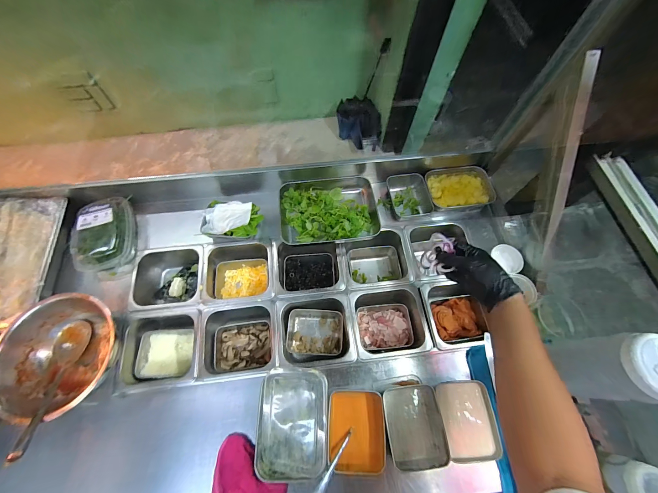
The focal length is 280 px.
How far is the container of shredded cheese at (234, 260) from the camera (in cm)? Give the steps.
Edge pixels: (204, 279), (271, 279)
Actual span ≈ 17.6 cm
Span in the image = 271 - 204 = 67 px
Depth = focal length × actual span / span in the image = 280 × 17.6 / 67 = 73.6 cm
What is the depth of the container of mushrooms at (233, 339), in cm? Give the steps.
Edge pixels: (238, 308), (238, 372)
Actual span ≈ 15.3 cm
Span in the image = 372 - 308 = 64 px
Depth = focal length × actual span / span in the image = 280 × 15.3 / 64 = 66.9 cm
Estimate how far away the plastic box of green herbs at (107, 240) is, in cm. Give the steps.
Edge pixels: (111, 197), (111, 275)
Actual span ≈ 19.5 cm
Span in the image = 275 - 197 = 78 px
Depth = focal length × actual span / span in the image = 280 × 19.5 / 78 = 70.0 cm
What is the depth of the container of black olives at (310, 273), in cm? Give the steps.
Edge pixels: (275, 269), (345, 269)
Actual span ≈ 18.5 cm
Span in the image = 345 - 275 = 70 px
Depth = focal length × actual span / span in the image = 280 × 18.5 / 70 = 74.0 cm
